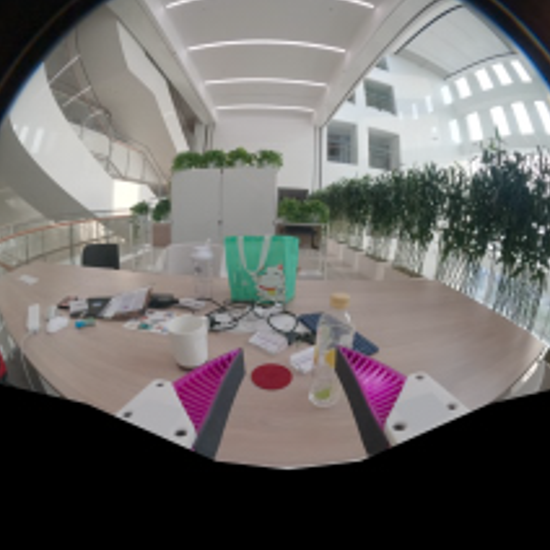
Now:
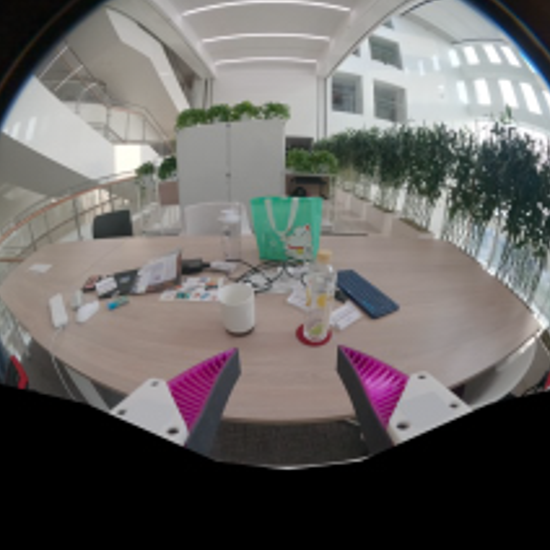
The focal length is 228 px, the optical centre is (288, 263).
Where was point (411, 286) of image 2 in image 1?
[395, 327]
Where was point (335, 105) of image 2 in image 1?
[331, 156]
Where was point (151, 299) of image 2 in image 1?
[116, 325]
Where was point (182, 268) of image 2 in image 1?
[151, 301]
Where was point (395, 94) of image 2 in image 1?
[389, 142]
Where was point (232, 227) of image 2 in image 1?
[202, 263]
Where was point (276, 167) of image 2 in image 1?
[267, 216]
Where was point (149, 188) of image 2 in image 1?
[143, 228]
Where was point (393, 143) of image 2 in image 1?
[384, 190]
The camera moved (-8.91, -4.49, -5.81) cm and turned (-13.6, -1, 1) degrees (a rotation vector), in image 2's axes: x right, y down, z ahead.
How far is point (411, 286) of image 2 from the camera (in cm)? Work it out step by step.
In image 1: (395, 327)
Lens distortion: too large to triangulate
Estimated depth: about 75.4 cm
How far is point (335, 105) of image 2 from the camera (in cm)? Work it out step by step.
In image 1: (331, 156)
Lens distortion: too large to triangulate
Estimated depth: about 617.4 cm
